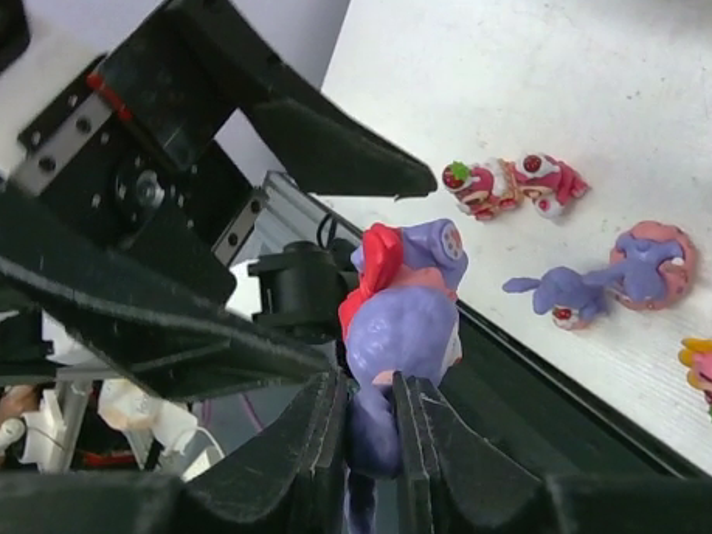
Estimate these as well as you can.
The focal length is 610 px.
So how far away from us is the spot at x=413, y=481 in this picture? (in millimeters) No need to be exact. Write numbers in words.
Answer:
Sixty-eight millimetres
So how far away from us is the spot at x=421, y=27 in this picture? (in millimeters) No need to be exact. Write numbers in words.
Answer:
Six hundred thirty-eight millimetres
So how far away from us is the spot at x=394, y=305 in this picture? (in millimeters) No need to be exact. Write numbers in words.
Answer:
One hundred fifty-eight millimetres
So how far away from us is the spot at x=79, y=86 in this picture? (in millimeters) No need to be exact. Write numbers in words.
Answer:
Two hundred twenty-four millimetres
